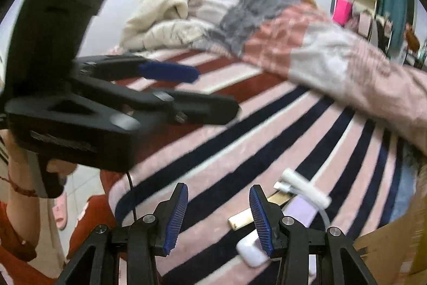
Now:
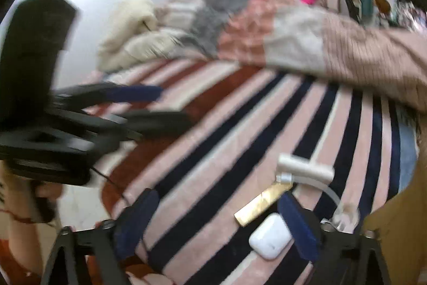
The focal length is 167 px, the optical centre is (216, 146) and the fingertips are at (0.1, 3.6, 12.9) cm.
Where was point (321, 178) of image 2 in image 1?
[318, 200]
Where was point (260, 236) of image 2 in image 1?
[249, 243]
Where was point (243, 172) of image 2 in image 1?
[246, 180]
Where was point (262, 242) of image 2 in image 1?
[248, 249]
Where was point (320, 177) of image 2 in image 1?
[317, 199]
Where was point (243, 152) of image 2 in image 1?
[248, 158]
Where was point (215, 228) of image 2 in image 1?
[207, 227]
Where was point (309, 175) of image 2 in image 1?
[308, 194]
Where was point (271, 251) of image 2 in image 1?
[256, 259]
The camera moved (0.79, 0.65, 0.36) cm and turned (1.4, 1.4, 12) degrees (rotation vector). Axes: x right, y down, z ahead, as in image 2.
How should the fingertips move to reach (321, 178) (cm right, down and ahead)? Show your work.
Match in image 1: (318, 200)
Lens distortion: too large to triangulate
Estimated depth ≈ 18.8 cm
Right of the camera ≈ 13.9 cm
Down from the camera ≈ 4.3 cm
Offset = (right, down, depth) - fingertips = (13.9, 4.3, 18.8) - (0.1, 3.6, 12.9) = (13.8, 0.7, 5.9) cm
Between the fingers? no
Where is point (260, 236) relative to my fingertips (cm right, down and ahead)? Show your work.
Match in image 1: (249, 243)
Lens distortion: too large to triangulate
Estimated depth ≈ 16.6 cm
Right of the camera ≈ 5.0 cm
Down from the camera ≈ 10.3 cm
Offset = (right, down, depth) - fingertips = (5.0, 10.3, 16.6) - (0.1, 3.6, 12.9) = (4.9, 6.7, 3.7) cm
Between the fingers? no
